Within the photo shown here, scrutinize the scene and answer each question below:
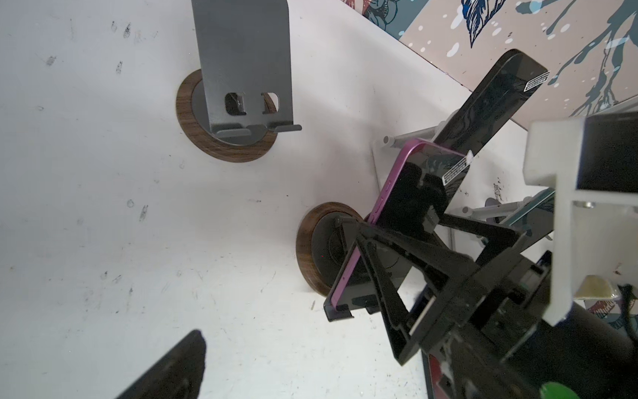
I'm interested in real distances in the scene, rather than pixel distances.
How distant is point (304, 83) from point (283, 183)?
0.427ft

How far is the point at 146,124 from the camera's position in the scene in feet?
0.69

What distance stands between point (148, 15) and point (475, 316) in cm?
33.7

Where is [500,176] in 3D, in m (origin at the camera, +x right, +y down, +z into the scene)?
(0.370, -0.044, 0.503)

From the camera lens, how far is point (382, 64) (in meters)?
0.40

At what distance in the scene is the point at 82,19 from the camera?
0.679 feet

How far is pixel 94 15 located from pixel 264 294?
0.26 meters

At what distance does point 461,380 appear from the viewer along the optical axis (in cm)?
8.5

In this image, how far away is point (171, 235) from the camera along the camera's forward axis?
0.20 metres

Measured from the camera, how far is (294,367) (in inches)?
8.46

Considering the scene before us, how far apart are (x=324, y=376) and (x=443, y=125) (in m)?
0.25

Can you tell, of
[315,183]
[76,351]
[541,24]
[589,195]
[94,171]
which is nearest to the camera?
[589,195]

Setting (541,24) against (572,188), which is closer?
(572,188)

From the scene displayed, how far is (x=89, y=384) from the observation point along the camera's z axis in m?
0.16

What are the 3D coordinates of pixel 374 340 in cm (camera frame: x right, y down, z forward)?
(5.8, 13.6, 26.0)

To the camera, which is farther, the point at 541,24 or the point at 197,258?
the point at 541,24

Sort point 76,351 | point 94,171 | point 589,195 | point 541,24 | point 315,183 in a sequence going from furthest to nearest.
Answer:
point 541,24
point 315,183
point 94,171
point 76,351
point 589,195

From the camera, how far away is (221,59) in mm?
174

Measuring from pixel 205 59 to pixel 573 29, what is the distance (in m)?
0.66

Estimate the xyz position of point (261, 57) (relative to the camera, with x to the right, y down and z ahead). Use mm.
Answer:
(-43, -100, 188)

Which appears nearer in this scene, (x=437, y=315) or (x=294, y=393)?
(x=437, y=315)

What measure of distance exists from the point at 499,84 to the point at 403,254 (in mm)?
174

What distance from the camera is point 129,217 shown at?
0.615 feet
